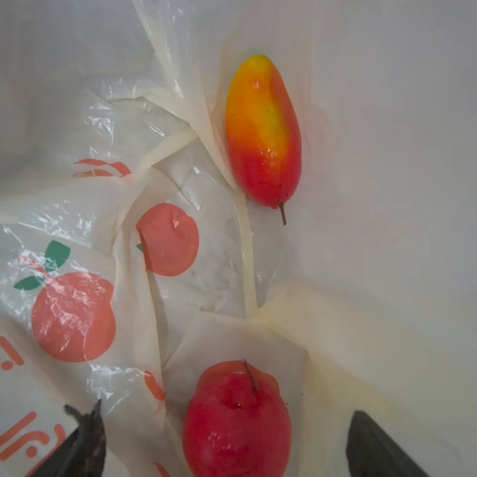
### Based on this camera view, which vertical direction (up or down) moves the gripper away from the red apple near column 235, row 437?
Up

### In the frame, which way do you look from the red apple near column 235, row 437 to find the red-yellow mango-like fruit near column 263, row 129: down or up?
Up

### Is it necessary for the red-yellow mango-like fruit near column 263, row 129 to move right to become aligned with the motionless gripper?
Nope

